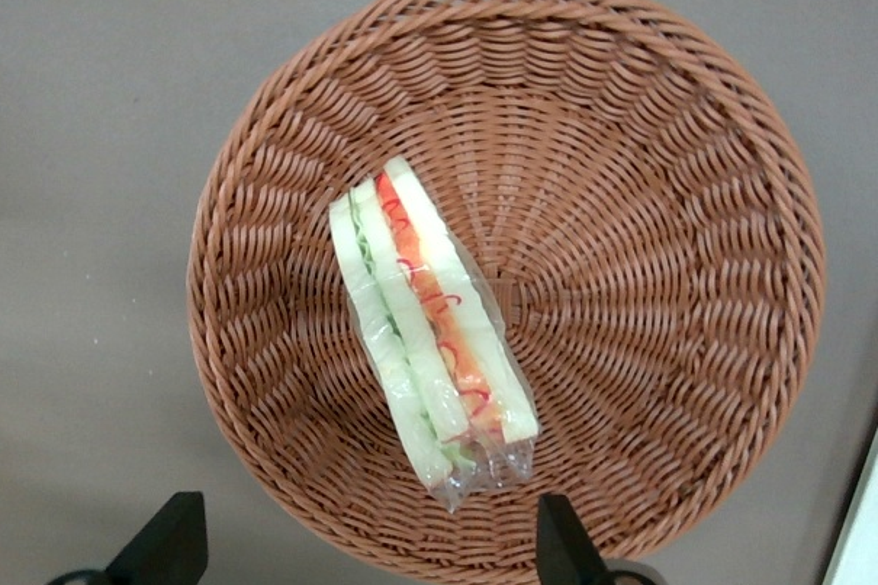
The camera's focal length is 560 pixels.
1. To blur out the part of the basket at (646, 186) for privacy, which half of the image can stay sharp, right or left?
left
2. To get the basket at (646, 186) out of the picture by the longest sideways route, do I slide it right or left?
left
